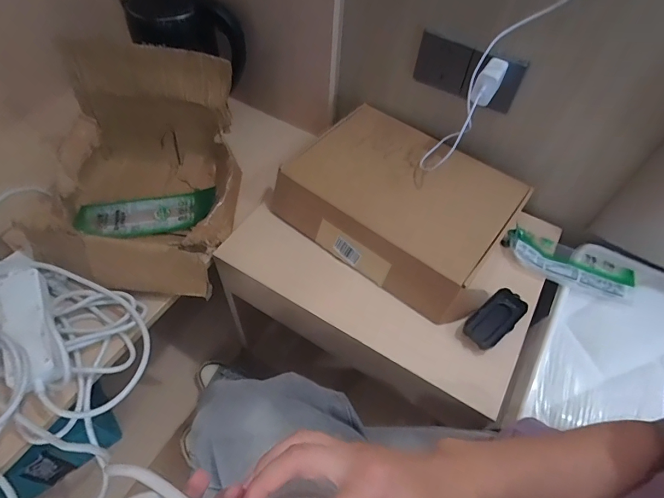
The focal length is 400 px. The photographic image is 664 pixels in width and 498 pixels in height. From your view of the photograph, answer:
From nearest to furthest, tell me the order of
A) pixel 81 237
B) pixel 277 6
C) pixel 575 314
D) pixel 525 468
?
pixel 525 468 < pixel 81 237 < pixel 575 314 < pixel 277 6

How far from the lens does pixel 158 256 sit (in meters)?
0.57

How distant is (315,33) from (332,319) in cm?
50.6

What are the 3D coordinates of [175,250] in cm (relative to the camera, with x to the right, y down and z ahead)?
(-22.2, 0.2, 56.8)

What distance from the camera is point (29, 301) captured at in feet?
1.78

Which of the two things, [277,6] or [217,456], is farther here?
[277,6]

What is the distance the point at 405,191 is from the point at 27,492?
2.815ft

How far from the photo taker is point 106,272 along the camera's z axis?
1.920 ft

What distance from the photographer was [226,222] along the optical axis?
2.227 feet

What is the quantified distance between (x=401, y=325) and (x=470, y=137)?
344 millimetres

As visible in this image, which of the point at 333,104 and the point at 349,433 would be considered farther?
the point at 333,104

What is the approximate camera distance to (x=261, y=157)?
36.67 inches

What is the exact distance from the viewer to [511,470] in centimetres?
30.5

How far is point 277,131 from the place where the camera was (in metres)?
0.90

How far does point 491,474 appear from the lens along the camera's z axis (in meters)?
0.30

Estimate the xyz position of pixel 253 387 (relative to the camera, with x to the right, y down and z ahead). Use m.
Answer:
(-0.092, 0.162, 0.471)

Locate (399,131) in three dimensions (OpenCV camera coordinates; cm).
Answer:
(11.9, -20.9, 71.5)

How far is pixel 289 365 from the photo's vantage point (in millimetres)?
997

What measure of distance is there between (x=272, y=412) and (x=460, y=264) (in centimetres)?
38.7

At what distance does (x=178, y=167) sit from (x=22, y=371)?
1.367 feet

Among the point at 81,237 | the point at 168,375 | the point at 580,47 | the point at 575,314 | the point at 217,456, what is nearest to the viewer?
the point at 217,456

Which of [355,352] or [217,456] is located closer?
[217,456]

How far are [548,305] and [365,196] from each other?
1.133 ft
